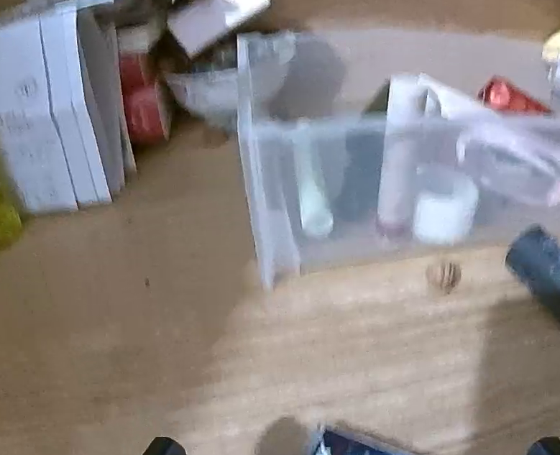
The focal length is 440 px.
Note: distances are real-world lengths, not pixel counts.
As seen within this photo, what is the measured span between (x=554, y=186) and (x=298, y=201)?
0.127m

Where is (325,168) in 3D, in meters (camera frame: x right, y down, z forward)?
(0.017, -0.023, 0.172)

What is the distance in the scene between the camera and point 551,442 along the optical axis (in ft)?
0.276

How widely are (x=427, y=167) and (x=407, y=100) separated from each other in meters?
0.031

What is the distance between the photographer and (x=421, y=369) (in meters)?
0.159

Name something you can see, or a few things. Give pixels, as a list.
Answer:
- clear plastic bin [279, 216]

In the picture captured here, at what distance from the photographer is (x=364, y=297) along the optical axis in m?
0.193

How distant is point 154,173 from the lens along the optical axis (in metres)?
0.308

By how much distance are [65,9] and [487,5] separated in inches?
14.98

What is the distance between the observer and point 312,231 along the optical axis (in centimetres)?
19.3

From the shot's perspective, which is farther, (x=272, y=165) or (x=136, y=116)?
(x=136, y=116)

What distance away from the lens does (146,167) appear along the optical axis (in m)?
0.316

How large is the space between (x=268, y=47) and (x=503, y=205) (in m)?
0.185

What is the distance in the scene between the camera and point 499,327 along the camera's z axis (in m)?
0.170

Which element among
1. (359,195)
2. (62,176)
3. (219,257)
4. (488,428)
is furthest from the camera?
(62,176)

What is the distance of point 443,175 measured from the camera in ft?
0.593

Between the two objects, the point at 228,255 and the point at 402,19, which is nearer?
the point at 228,255

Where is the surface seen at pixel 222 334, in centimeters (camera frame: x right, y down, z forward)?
(-2.5, 4.5, 18.5)
